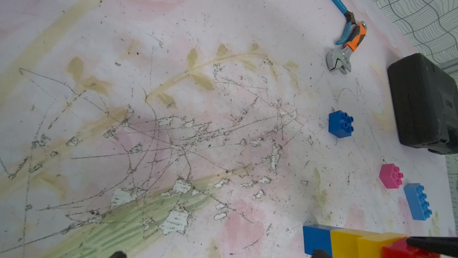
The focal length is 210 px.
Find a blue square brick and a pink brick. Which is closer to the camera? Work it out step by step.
Blue square brick: at (340, 124), depth ≈ 33.0 cm
Pink brick: at (391, 175), depth ≈ 38.5 cm
Depths: 33.0 < 38.5
Closer to the camera: blue square brick
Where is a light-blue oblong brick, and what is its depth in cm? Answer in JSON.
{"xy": [418, 200], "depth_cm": 42.3}
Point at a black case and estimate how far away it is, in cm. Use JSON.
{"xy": [426, 104], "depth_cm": 43.3}
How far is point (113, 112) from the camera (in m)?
0.187
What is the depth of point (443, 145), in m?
0.463
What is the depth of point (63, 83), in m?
0.173
